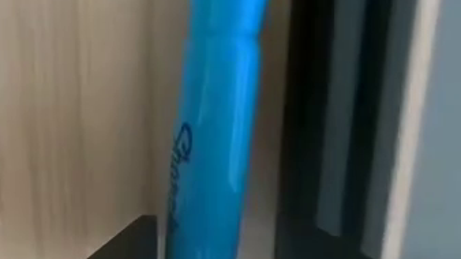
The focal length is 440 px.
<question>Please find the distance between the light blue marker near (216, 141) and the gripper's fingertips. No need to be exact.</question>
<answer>about 3 cm</answer>
